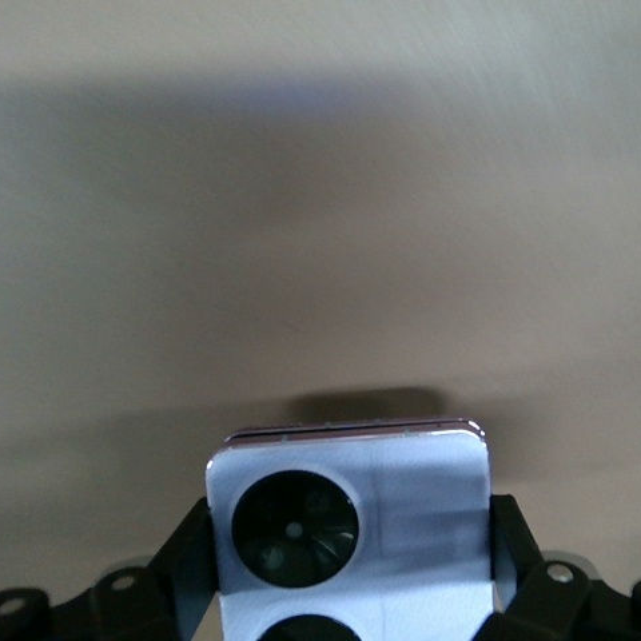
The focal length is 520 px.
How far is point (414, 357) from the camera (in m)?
0.16
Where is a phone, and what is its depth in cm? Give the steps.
Pixel: (351, 526)
Edge pixels: (215, 535), (487, 529)
Span in the image = √((487 - 215)² + (535 - 529)²) = 272 px
Real span ≈ 7.2 cm
Depth = focal length · real span / span in the image = 520 · 7.2 / 272 = 13.8 cm
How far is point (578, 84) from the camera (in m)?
0.13
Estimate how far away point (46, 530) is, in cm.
17.1
